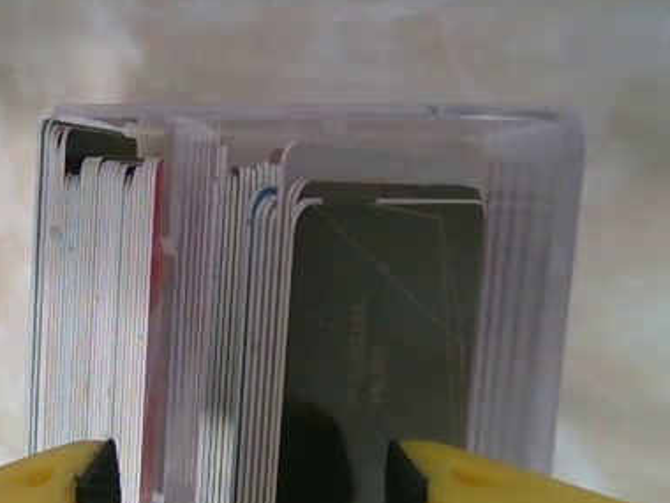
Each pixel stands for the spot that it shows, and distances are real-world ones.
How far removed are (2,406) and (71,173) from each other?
0.12m

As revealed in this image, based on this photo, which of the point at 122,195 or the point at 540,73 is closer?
the point at 122,195

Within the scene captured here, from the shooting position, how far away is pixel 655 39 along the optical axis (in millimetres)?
140

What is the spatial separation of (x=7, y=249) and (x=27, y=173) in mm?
24

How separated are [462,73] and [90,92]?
101 mm

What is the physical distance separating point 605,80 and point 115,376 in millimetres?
111

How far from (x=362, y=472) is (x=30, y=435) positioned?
0.06 m

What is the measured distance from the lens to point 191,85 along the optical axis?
0.573ft

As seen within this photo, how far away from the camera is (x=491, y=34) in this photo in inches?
5.90

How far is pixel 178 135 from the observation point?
122mm

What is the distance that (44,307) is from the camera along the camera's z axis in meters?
0.12

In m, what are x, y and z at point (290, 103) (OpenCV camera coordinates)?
(-0.011, -0.036, 0.166)

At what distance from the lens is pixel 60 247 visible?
0.397 feet

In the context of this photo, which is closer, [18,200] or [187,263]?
[187,263]

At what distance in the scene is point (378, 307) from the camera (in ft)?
0.38

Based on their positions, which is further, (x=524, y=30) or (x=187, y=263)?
(x=524, y=30)

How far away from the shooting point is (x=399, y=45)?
156mm

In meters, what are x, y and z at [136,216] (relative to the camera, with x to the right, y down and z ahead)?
(-0.035, -0.006, 0.118)

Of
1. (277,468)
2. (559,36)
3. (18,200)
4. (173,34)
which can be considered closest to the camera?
(277,468)

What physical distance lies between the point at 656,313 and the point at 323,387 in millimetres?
73

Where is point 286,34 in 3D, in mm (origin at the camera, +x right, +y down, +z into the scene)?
(-12, -52, 165)

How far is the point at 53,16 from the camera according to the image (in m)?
0.19

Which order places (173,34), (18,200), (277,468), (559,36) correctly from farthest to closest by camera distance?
(18,200) > (173,34) > (559,36) > (277,468)
